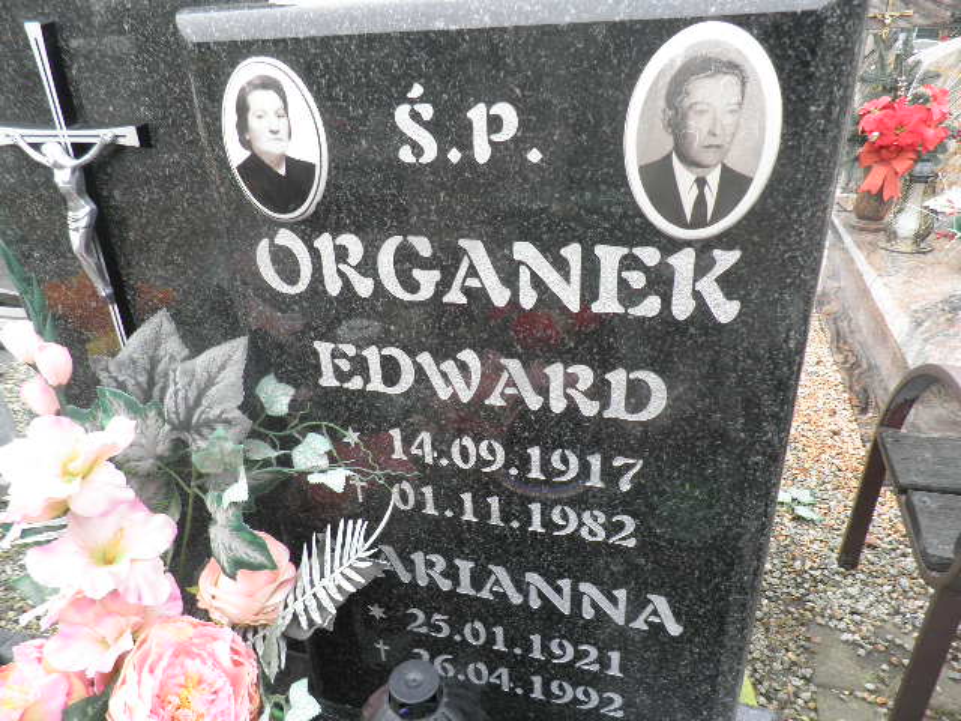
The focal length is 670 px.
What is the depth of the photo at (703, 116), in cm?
53.0
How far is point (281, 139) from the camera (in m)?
0.63
